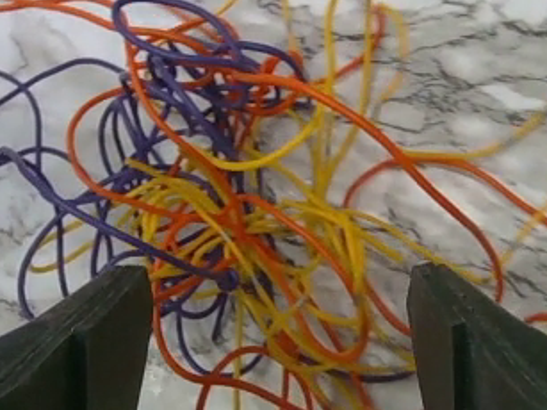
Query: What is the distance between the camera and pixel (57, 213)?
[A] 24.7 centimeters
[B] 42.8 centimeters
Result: A
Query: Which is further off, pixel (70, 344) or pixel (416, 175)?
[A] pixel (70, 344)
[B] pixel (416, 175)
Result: B
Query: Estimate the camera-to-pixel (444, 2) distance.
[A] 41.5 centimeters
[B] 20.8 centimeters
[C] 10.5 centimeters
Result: B
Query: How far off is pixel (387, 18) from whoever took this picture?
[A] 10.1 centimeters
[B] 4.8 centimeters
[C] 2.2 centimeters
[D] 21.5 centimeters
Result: D
